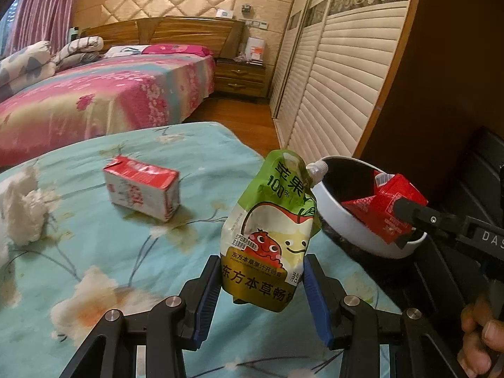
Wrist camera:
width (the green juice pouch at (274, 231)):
4.5 centimetres
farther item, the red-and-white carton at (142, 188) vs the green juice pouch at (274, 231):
the red-and-white carton
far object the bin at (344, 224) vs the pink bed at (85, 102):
the pink bed
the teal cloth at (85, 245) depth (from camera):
17.0 centimetres
